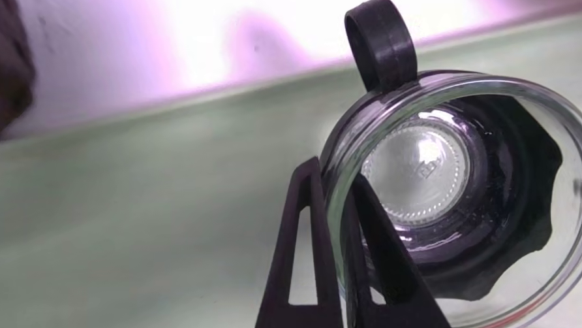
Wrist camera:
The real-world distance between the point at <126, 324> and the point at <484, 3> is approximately 0.224 m.
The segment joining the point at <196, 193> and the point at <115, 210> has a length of 0.037 m.
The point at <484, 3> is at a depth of 0.205 m.
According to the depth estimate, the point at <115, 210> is 0.188 m from the camera.
